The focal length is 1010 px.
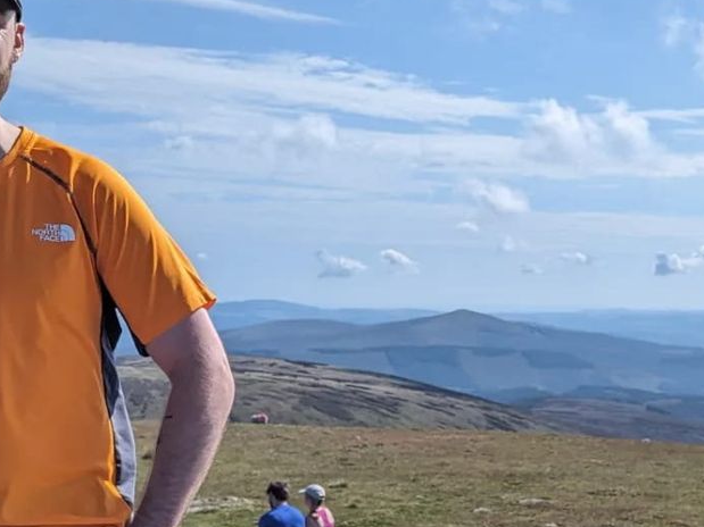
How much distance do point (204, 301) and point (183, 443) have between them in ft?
1.45

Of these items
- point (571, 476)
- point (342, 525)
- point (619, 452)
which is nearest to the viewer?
point (342, 525)

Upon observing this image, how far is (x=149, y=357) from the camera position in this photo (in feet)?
10.2

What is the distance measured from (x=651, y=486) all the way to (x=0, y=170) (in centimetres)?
2651

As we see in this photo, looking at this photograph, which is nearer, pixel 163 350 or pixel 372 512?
pixel 163 350

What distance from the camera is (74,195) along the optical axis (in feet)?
10.0

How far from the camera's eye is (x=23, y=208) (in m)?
3.02

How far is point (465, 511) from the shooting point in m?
22.8

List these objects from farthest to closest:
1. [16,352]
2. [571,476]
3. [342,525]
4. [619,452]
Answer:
[619,452] → [571,476] → [342,525] → [16,352]

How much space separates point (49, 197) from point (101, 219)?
19 centimetres

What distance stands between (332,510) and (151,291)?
2026 cm

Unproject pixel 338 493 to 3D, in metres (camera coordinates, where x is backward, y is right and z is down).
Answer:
(-25.02, -0.37, 5.61)

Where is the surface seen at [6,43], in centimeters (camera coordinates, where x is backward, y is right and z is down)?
(-313, -110, -70)

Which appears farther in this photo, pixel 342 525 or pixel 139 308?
pixel 342 525

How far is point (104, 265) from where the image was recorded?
3017mm

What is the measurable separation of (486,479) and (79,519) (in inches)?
1009

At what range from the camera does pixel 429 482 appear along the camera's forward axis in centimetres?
2703

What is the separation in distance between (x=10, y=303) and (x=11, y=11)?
969 mm

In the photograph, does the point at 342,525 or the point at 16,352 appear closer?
the point at 16,352

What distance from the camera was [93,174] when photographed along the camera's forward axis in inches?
122

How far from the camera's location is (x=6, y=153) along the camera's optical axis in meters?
3.16

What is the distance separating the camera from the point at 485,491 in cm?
2573

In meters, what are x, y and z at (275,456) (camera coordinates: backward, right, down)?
(-31.51, -2.39, 5.96)
